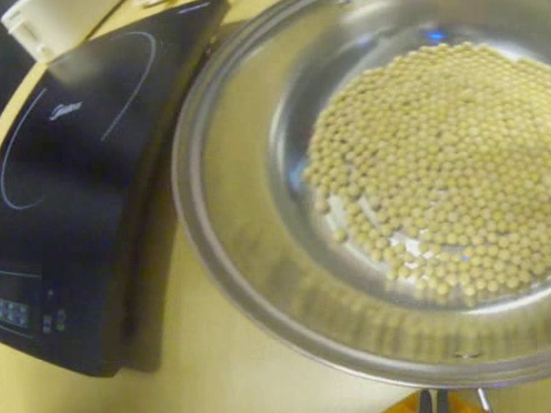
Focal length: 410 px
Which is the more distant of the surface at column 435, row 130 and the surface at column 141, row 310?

the surface at column 141, row 310

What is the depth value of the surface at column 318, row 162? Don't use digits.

twenty-four centimetres

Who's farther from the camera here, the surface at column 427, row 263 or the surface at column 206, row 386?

the surface at column 206, row 386

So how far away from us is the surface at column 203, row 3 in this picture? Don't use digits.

thirty-three centimetres

